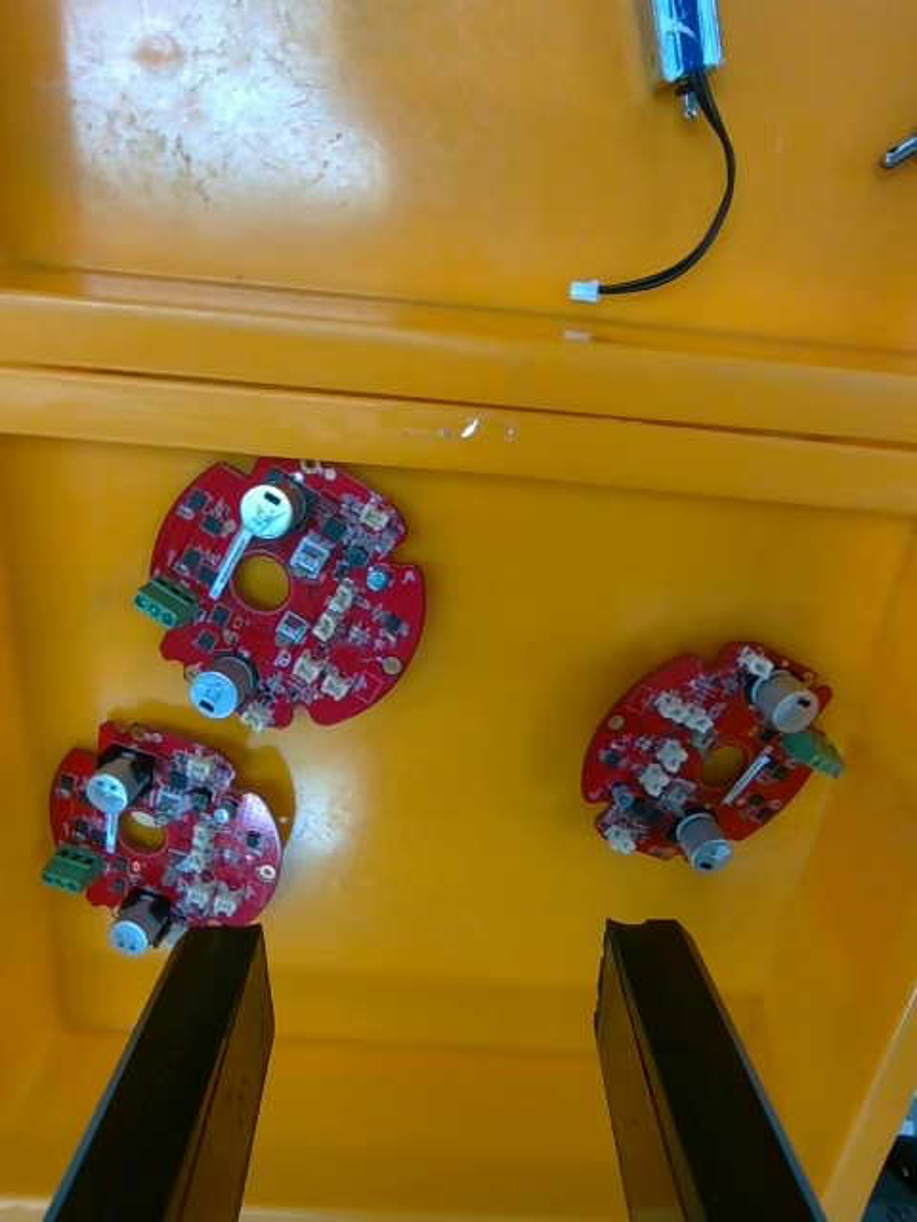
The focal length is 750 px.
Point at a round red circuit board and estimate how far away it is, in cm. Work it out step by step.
Position in the image: (205, 871)
Edge pixels: (51, 801), (280, 851)
Size in the image = sqrt((280 - 51)^2 + (851 - 801)^2) = 234 px
Real size: about 8.9 cm
Depth = focal length * real size / size in the image = 750 * 8.9 / 234 = 28.5 cm
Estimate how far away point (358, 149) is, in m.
0.207
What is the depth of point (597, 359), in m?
0.165
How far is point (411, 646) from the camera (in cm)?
24.4
